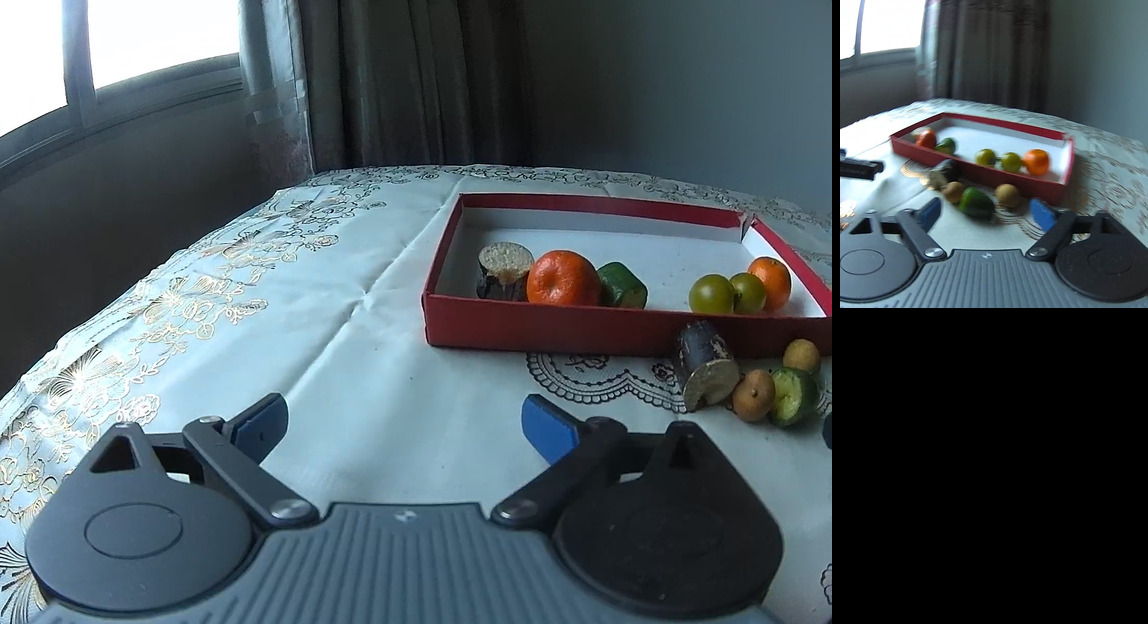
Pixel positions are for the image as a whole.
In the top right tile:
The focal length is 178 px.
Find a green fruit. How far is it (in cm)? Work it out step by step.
Location: (976, 201)
Edges: (961, 197), (994, 212)
Size in pixels = sqrt((994 - 961)^2 + (212 - 197)^2) = 36 px
Physical size: about 4.0 cm
Distance = focal length * physical size / size in pixels = 178 * 4.0 / 36 = 19.8 cm
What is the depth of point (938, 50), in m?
0.718
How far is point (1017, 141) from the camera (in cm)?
37.2
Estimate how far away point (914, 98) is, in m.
0.922
